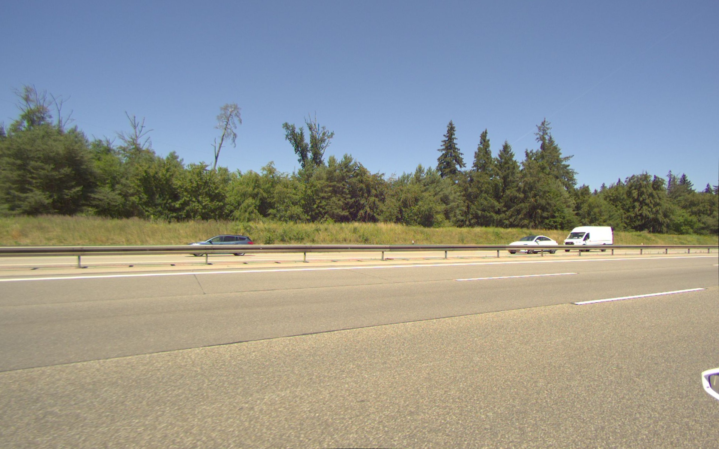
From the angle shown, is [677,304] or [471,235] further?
[471,235]

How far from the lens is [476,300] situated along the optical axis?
7600 mm

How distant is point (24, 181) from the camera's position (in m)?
46.2

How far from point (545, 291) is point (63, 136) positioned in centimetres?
5104

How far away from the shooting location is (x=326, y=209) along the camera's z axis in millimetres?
58233

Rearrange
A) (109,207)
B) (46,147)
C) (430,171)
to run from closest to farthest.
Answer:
(46,147), (109,207), (430,171)

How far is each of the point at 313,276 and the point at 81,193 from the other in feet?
174

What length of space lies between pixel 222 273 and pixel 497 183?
76.7 metres

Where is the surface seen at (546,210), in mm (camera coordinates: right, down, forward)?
(38391, -3411, 77040)

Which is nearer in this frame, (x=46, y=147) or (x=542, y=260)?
(x=542, y=260)

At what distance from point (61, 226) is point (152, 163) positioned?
1410 centimetres

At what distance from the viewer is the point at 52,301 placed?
22.1ft

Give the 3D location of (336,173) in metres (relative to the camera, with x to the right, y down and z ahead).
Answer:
(-4.16, -8.37, 59.04)

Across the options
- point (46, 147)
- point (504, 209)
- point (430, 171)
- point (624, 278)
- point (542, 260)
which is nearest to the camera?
point (624, 278)

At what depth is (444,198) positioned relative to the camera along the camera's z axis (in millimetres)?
72714

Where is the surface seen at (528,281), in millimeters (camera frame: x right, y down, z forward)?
(4743, 1501, 10502)

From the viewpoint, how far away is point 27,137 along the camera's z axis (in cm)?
4039

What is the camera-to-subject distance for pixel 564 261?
17193 millimetres

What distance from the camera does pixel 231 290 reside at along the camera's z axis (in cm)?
816

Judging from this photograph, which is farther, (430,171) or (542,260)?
(430,171)

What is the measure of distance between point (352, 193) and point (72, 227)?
38025 mm

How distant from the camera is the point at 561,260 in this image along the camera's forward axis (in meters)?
18.0

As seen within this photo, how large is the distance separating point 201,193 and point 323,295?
44.4m
